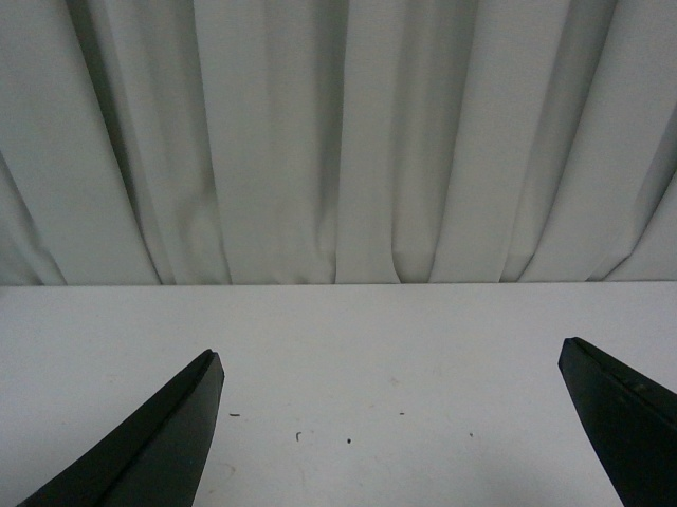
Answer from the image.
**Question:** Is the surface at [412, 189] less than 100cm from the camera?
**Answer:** Yes

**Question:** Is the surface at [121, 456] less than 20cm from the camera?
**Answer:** Yes

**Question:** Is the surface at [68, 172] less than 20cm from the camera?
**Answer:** No

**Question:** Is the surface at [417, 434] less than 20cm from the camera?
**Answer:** No

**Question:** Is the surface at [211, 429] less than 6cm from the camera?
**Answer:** No

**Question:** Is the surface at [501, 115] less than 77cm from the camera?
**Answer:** Yes

